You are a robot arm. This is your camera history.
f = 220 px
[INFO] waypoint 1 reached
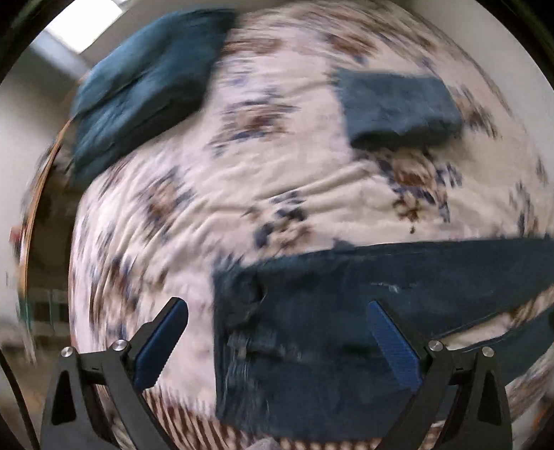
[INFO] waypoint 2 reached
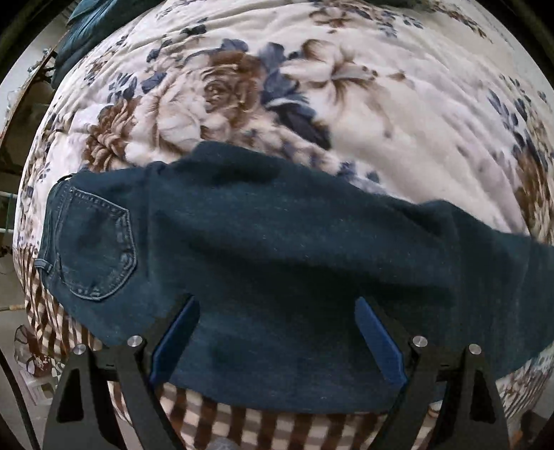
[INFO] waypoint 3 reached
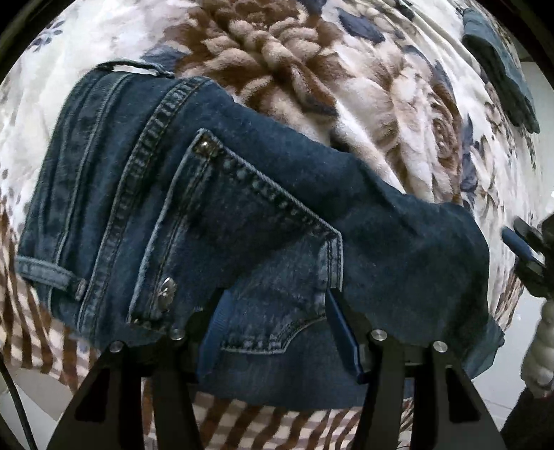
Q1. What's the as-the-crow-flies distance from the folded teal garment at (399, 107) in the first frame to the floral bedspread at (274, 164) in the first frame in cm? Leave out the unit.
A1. 27.4

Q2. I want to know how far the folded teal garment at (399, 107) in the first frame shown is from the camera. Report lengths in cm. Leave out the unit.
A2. 32.0

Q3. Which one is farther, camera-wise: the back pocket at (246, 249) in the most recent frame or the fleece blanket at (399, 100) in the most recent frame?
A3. fleece blanket

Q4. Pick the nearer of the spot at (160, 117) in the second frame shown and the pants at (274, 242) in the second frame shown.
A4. pants at (274, 242) in the second frame shown

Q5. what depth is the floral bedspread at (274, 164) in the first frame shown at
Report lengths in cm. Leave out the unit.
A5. 41.7

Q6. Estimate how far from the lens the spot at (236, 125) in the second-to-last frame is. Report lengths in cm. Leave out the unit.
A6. 17.9

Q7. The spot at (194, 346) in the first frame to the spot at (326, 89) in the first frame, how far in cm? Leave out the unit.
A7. 63.4

